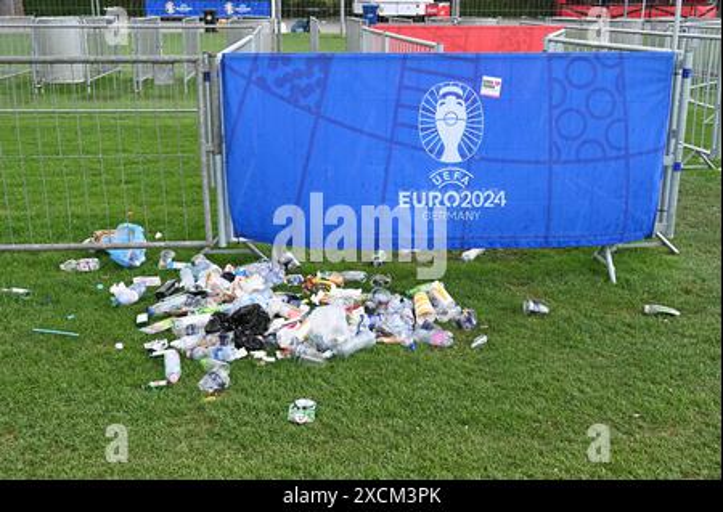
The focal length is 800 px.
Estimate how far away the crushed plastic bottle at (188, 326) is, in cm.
516.0
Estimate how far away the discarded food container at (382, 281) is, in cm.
608.6
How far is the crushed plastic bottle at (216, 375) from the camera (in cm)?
451.6
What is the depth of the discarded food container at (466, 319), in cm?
538.3
